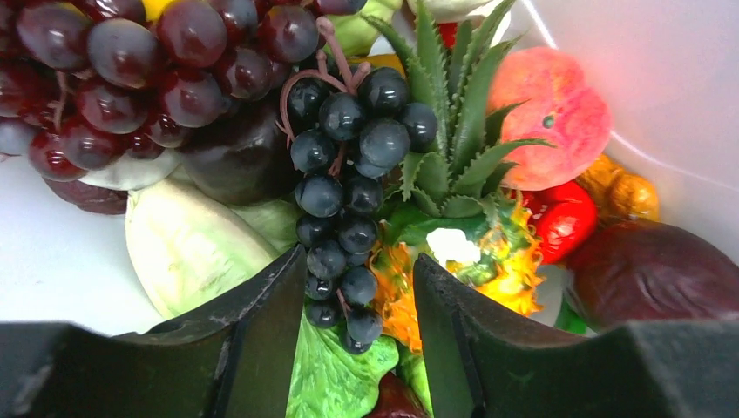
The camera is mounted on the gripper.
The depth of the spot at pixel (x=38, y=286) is 17.0 cm.
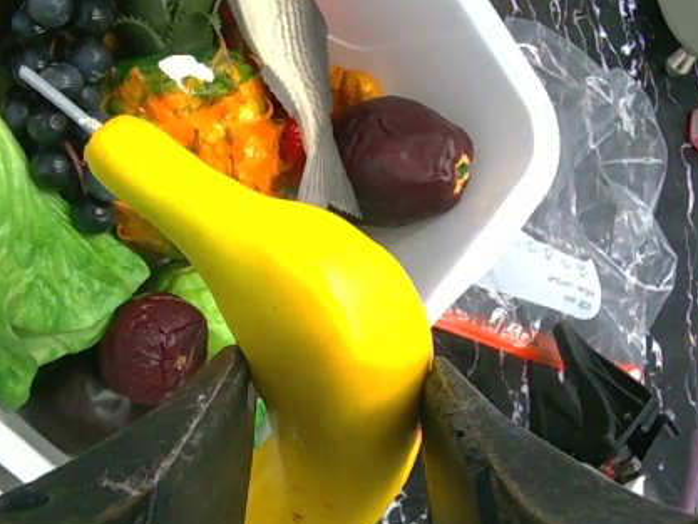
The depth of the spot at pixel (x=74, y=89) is 30.1 cm.
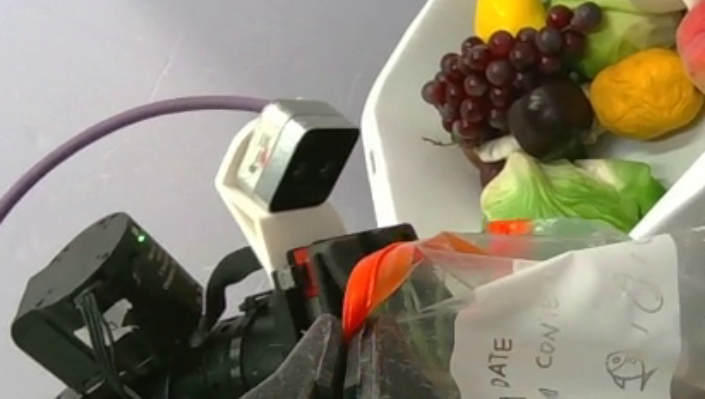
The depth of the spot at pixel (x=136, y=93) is 81.1 cm.
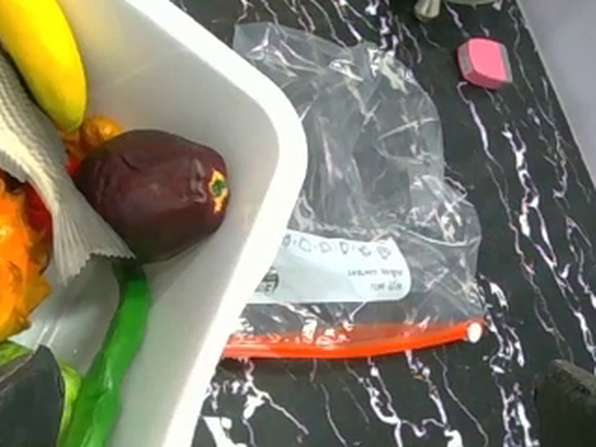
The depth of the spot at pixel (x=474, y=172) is 74.7 cm.
